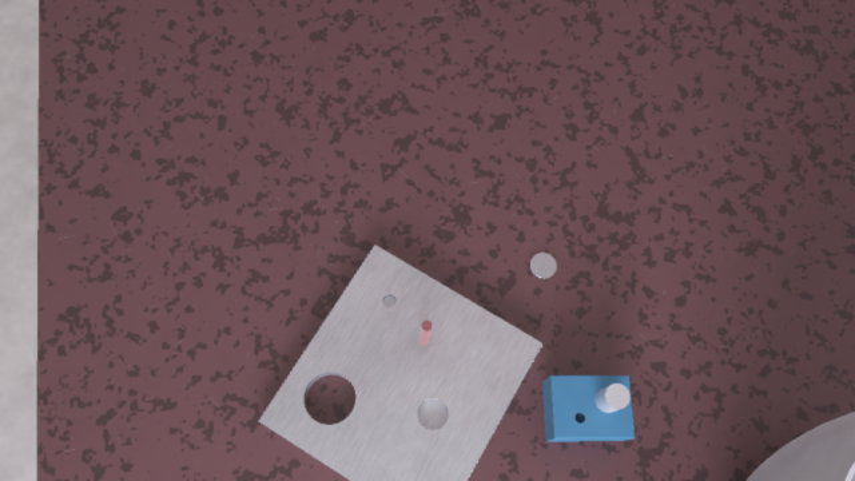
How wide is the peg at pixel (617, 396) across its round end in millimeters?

19 mm

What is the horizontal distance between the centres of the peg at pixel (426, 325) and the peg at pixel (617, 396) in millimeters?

150 mm

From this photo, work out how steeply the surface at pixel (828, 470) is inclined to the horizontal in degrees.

89 deg

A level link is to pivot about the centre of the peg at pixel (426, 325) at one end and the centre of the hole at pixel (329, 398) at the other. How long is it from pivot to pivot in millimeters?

88 mm

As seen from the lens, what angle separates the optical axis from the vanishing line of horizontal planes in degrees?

71 deg

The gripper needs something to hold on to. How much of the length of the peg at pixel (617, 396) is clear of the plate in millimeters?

29 mm

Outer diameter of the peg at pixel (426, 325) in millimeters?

8 mm

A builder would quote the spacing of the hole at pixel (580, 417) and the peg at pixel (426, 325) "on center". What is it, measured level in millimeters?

135 mm

